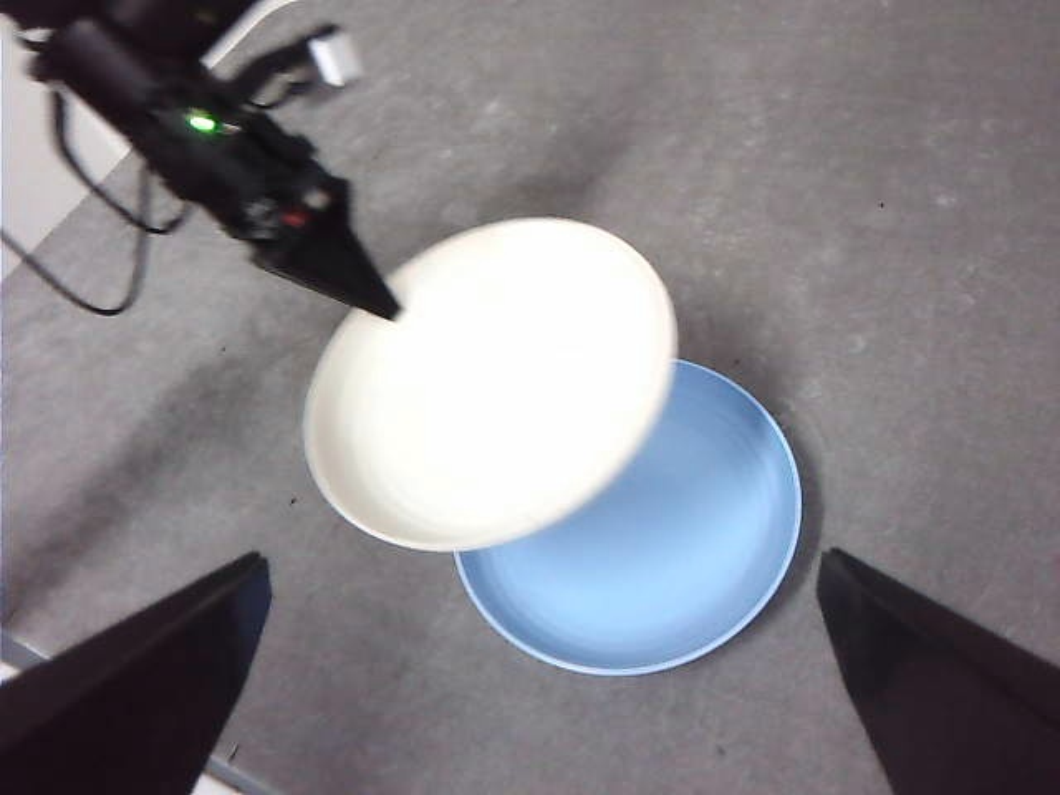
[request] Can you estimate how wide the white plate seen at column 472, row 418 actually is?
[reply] 20.1 centimetres
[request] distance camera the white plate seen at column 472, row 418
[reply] 40.0 centimetres
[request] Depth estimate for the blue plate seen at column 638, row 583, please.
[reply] 41.5 centimetres
